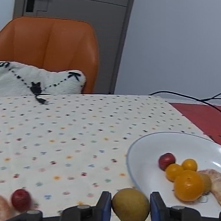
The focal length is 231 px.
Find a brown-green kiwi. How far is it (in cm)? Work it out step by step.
Pixel: (131, 206)
Opposite edges: (118, 217), (144, 194)
Apparent size = √((144 − 118)² + (217 − 194)²) = 35 px
Actual size ≈ 2.2 cm
Distance = focal length × actual size ÷ apparent size = 231 × 2.2 ÷ 35 = 14.5 cm
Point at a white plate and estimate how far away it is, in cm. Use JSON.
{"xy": [150, 150], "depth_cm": 32.7}
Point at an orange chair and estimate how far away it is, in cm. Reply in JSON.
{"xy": [48, 48], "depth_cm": 83.3}
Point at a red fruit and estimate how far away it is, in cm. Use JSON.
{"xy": [20, 198], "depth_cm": 21.0}
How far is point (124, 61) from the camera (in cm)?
174.2
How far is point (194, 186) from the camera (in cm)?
26.5
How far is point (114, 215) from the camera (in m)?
0.244
